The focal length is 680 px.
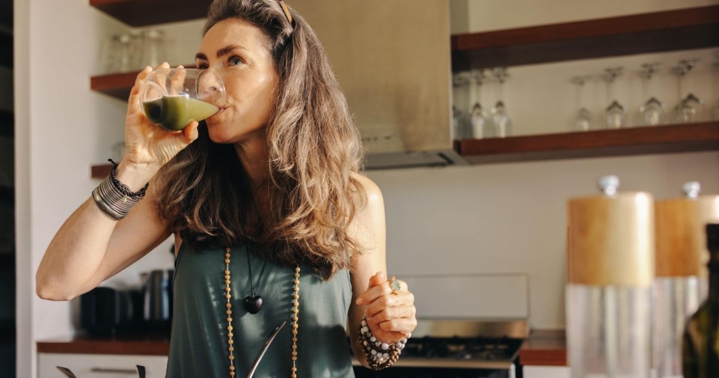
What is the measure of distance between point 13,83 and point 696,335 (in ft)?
9.60

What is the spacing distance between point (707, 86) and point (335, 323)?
1.89 m

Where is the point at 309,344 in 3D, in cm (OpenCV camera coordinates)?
(-9, 29, 127)

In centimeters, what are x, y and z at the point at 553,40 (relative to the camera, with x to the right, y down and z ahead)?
(69, -52, 241)

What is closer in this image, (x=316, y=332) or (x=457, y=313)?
(x=316, y=332)

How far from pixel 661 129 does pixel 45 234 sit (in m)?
2.26

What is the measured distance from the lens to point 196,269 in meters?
1.29

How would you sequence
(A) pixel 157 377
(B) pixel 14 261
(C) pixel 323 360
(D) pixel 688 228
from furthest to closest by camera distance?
(B) pixel 14 261
(A) pixel 157 377
(C) pixel 323 360
(D) pixel 688 228

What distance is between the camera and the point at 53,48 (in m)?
2.71

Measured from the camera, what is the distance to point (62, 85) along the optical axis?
9.02 feet

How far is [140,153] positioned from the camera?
117cm

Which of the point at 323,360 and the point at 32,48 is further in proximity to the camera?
the point at 32,48

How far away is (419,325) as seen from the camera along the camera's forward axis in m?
2.64

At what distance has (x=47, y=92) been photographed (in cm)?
267

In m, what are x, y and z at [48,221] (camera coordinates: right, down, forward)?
(-1.20, 0.12, 2.63)

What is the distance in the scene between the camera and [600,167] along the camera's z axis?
2.60 metres

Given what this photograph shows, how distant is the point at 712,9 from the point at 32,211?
8.25 ft

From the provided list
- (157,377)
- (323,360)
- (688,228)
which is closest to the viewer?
(688,228)

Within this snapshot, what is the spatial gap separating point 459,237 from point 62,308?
1.60m

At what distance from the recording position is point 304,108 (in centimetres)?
141

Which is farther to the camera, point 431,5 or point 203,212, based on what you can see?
point 431,5

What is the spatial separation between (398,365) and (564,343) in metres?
0.57

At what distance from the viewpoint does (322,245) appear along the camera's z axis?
1295 mm
